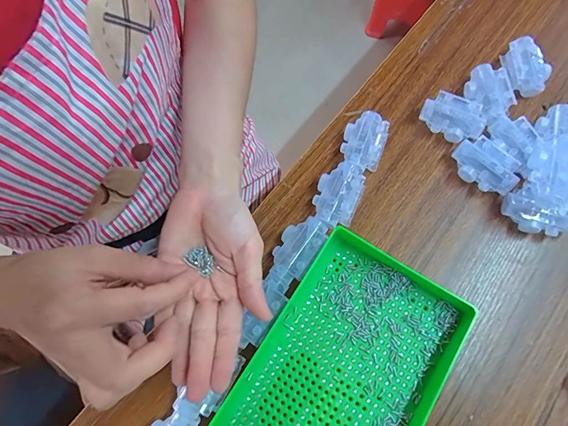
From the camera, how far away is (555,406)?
0.285 m

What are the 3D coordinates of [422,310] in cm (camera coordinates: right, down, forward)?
(13.3, 9.3, 31.4)

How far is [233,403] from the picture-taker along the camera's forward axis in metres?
0.308

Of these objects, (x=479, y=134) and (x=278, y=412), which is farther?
(x=479, y=134)

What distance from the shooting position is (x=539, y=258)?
0.326 metres

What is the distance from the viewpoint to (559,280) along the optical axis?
316mm

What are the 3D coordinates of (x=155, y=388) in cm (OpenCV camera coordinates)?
(-11.9, 16.5, 33.6)

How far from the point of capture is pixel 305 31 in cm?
154.0

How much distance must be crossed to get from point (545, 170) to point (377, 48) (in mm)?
1244

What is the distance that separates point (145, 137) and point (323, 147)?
0.190 metres

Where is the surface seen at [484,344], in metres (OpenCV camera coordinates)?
(0.193, 0.127, 0.309)

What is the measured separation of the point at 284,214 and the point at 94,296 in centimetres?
19.9

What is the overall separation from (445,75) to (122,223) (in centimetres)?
40.6

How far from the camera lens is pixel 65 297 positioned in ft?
0.707

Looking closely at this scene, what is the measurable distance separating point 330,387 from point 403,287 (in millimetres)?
114

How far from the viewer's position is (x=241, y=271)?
0.894 ft

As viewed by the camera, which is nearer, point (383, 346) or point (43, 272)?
point (43, 272)

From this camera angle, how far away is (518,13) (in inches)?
16.76

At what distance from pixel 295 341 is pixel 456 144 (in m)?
0.275

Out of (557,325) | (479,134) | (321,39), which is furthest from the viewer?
(321,39)

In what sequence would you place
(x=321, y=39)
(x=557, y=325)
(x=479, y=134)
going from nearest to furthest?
(x=557, y=325), (x=479, y=134), (x=321, y=39)

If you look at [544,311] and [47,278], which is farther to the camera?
[544,311]

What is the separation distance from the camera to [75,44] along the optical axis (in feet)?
0.634
